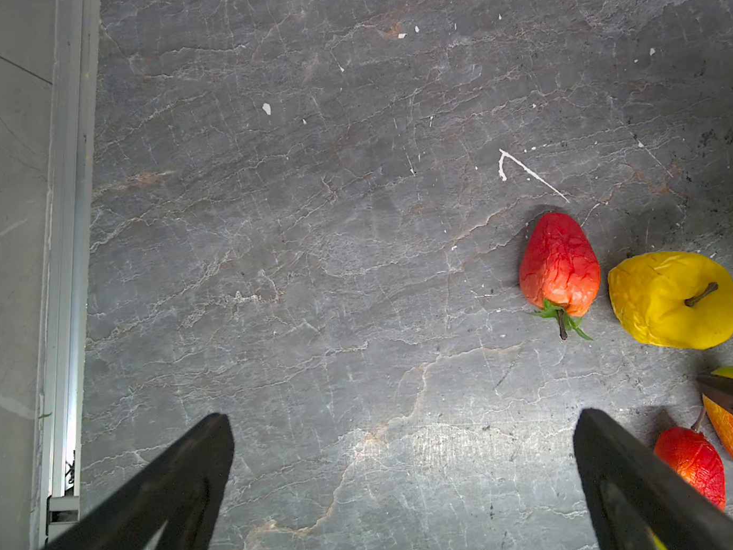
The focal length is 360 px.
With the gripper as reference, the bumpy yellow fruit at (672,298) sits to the right.
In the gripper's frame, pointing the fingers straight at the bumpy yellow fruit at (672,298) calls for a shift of 17 centimetres to the right and 5 centimetres down.
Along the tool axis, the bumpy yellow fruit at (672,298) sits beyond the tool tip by 12 centimetres.
